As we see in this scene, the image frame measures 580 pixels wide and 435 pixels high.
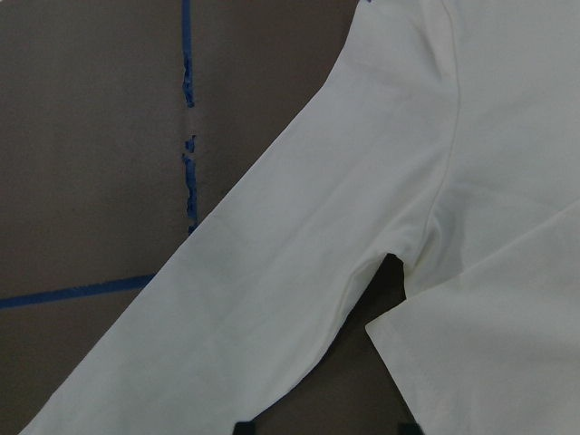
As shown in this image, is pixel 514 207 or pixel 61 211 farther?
pixel 61 211

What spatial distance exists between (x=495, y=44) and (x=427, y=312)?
171mm

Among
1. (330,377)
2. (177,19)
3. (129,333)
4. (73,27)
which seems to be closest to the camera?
(330,377)

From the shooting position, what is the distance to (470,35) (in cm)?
26.9

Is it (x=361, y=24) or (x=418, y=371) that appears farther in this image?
(x=361, y=24)

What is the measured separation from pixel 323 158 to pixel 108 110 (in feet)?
0.799

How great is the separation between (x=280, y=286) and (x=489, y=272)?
0.133 m

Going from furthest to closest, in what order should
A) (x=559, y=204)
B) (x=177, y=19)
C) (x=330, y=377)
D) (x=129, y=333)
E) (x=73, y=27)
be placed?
(x=73, y=27) → (x=177, y=19) → (x=129, y=333) → (x=330, y=377) → (x=559, y=204)

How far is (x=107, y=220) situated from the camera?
385 mm

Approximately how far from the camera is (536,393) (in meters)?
0.215

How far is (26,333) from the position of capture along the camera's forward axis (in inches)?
16.01

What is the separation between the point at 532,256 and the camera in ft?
0.750

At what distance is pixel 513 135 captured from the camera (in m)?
0.246

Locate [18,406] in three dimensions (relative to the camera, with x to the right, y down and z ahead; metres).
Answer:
(-0.257, 0.179, 0.393)

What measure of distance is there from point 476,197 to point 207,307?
7.96 inches

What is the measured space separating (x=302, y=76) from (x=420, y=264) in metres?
0.167

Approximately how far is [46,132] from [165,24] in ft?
0.590

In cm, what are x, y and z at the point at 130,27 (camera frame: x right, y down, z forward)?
(-16.2, -19.1, 42.3)

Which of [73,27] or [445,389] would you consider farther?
[73,27]

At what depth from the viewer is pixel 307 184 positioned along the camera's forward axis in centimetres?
30.0

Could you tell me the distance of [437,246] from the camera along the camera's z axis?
25.2 centimetres

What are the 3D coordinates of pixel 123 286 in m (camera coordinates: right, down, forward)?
(-0.144, 0.061, 0.361)

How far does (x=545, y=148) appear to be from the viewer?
0.237 metres
